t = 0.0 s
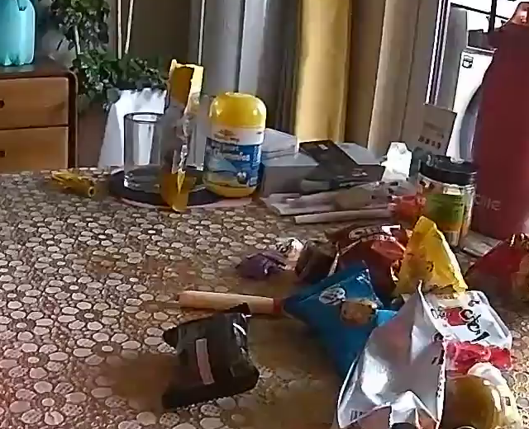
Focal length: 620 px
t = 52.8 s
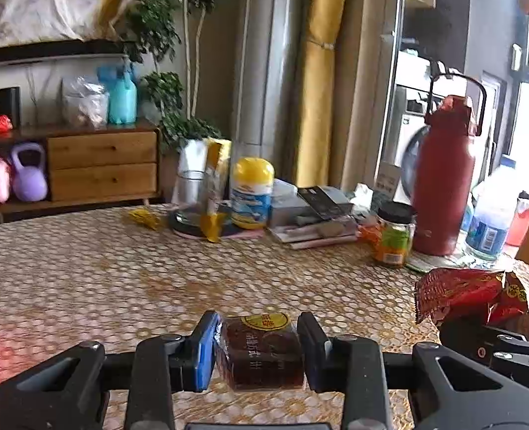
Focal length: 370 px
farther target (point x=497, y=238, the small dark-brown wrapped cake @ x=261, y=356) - Point x=497, y=238.
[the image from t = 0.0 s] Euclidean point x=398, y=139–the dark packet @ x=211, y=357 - 1.543 m.
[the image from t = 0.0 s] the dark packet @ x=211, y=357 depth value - 0.332 m.
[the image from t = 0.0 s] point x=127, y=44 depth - 1.802 m.
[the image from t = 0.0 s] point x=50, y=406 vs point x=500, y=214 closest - Point x=50, y=406.
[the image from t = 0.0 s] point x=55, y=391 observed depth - 0.327 m.
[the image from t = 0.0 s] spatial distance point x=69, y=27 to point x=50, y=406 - 1.617 m.
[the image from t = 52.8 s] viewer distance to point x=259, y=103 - 1.664 m.
